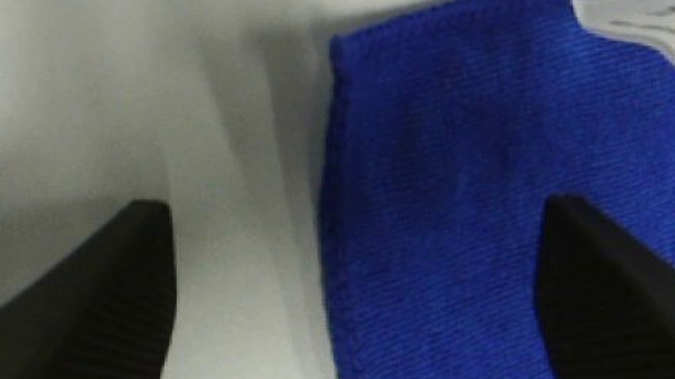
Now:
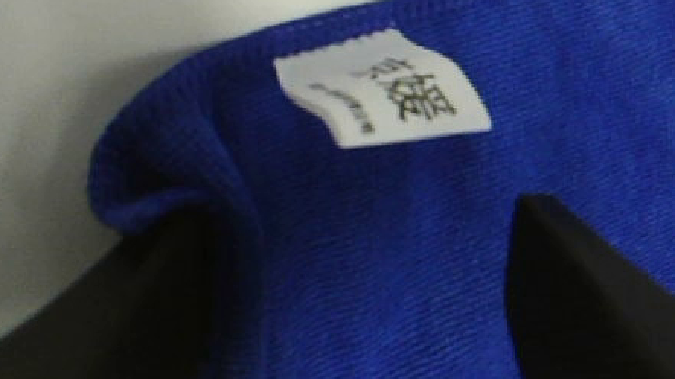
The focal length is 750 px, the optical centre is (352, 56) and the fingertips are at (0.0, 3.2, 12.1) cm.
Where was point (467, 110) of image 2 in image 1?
out of view
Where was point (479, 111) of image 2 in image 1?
out of view
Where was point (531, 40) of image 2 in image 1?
out of view
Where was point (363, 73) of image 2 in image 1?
[665, 13]
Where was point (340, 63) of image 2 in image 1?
[634, 4]
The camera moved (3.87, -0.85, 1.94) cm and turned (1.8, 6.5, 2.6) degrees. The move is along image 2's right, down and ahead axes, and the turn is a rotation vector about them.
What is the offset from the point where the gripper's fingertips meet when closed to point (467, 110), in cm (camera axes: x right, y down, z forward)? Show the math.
In image 1: out of view, so can't triangulate
Depth: about 11.2 cm
Right of the camera = (x - centre x) * depth / focal length = (467 - 352) * 11.2 / 750 = 1.7 cm
Down from the camera = (y - centre y) * depth / focal length = (110 - 56) * 11.2 / 750 = 0.8 cm
Offset = (right, down, depth) - fingertips = (1.7, 0.8, 11.2) - (0.0, 3.2, 12.1) = (1.7, -2.4, -0.9) cm
Would the fingertips close on that exact spot? no
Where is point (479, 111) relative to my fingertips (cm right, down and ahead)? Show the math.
In image 1: out of view, so can't triangulate
Depth: about 11.3 cm
Right of the camera = (x - centre x) * depth / focal length = (479 - 352) * 11.3 / 750 = 1.9 cm
Down from the camera = (y - centre y) * depth / focal length = (111 - 56) * 11.3 / 750 = 0.8 cm
Offset = (right, down, depth) - fingertips = (1.9, 0.8, 11.3) - (0.0, 3.2, 12.1) = (1.9, -2.4, -0.8) cm
Would the fingertips close on that exact spot? no
